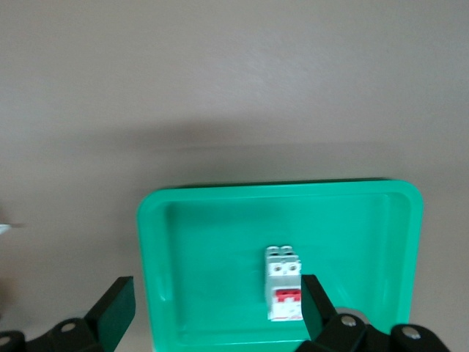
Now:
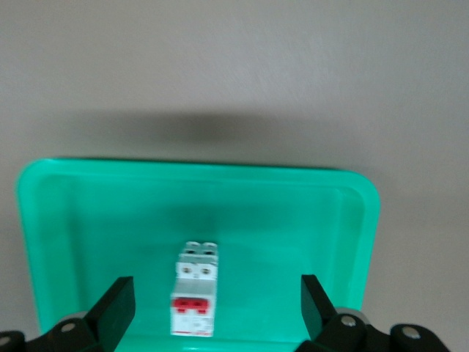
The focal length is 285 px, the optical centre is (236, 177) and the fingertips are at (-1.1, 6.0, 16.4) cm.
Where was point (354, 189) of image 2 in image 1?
[400, 193]
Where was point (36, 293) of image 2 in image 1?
[149, 299]
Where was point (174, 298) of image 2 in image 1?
[274, 290]
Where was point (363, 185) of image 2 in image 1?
[408, 188]
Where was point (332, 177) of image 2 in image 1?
[381, 186]
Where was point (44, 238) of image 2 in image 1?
[157, 253]
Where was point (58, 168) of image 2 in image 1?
[164, 196]
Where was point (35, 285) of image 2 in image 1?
[149, 292]
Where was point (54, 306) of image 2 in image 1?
[162, 308]
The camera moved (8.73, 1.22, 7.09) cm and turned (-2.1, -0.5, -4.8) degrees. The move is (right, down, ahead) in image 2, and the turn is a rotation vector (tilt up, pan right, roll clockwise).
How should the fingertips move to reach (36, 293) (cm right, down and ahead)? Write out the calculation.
In image 1: (149, 299)
Lens distortion: small
With the camera's turn undone = (149, 299) rotated by (2.1, 0.5, 4.8) degrees = (144, 279)
Disparity in x = 144 − 36 = 108 px
Pixels from centre = 144 − 236 = -92 px
Depth = (focal length × move right − pixels from centre × move ahead) ÷ disparity = (285 × 8.73 − (-92) × 7.09) ÷ 108 = (2488.05 − (-652.28)) ÷ 108 = 3140.33 ÷ 108 = 29.1 cm
Right of the camera ≈ -20.7 cm
Down from the camera ≈ 12.1 cm
Offset = (right, down, depth) − fingertips = (-20.7, 12.1, 29.1) − (-1.1, 6.0, 16.4) = (-19.6, 6.1, 12.7) cm
Between the fingers? no
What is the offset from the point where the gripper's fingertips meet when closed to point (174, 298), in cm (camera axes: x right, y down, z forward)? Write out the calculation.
In image 1: (274, 290)
Lens distortion: small
With the camera's turn undone = (274, 290) rotated by (2.1, 0.5, 4.8) degrees = (267, 281)
Disparity in x = 267 − 174 = 93 px
Pixels from centre = 267 − 236 = 31 px
Depth = (focal length × move right − pixels from centre × move ahead) ÷ disparity = (285 × 8.73 − 31 × 7.09) ÷ 93 = (2488.05 − 219.79) ÷ 93 = 2268.26 ÷ 93 = 24.4 cm
Right of the camera = (x − centre x) × depth ÷ focal length = (174 − 236) × 24.4 ÷ 285 = -5.3 cm
Down from the camera = (y − centre y) × depth ÷ focal length = (298 − 177) × 24.4 ÷ 285 = 10.4 cm
Offset = (right, down, depth) − fingertips = (-5.3, 10.4, 24.4) − (-1.1, 6.0, 16.4) = (-4.2, 4.4, 8.0) cm
Between the fingers? no
